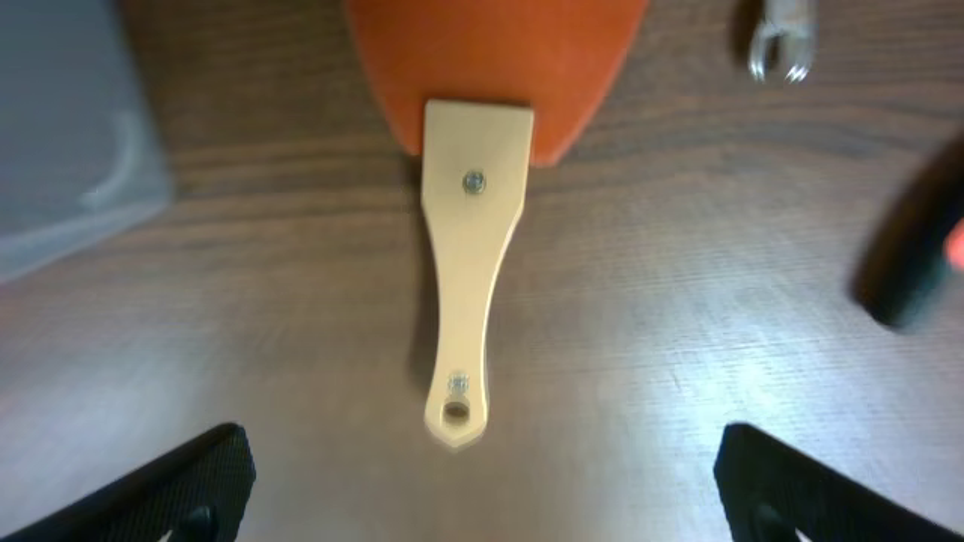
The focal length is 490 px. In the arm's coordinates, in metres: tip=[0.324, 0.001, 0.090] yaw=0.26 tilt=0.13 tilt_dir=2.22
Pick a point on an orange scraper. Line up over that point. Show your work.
Orange scraper: at (493, 70)
Going straight down, the gripper lands at: (489, 297)
Offset right in the image ≈ 0.000 m
Offset up in the image ≈ 0.075 m
Image right, in the arm's axes = (cos(yaw), sin(yaw)) = (cos(0.26), sin(0.26)) = (0.966, 0.257)
Image up, in the arm's axes = (-sin(yaw), cos(yaw)) = (-0.257, 0.966)
Move = offset right * image right + offset up * image up = 0.000 * (0.966, 0.257) + 0.075 * (-0.257, 0.966) = (-0.019, 0.072) m
Goal = tip + move = (0.324, 0.001) + (-0.019, 0.072) = (0.305, 0.073) m
Distance to move = sqrt((-0.019)^2 + 0.072^2) = 0.074 m
Lined up before moving (within 0.02 m)? 0.074 >= 0.02, so no
